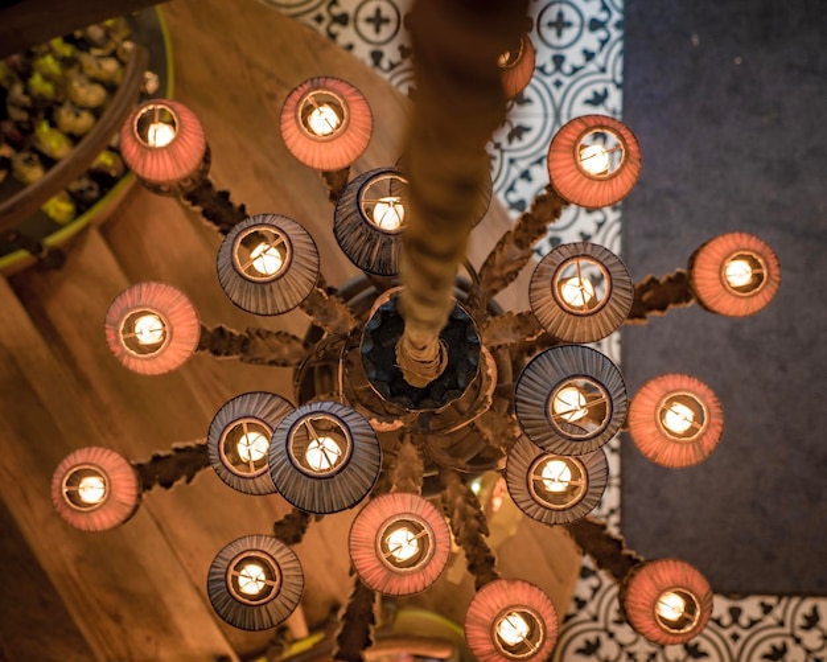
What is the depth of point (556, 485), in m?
1.250
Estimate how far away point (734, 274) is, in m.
1.394
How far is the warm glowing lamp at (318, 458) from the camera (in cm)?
112.4
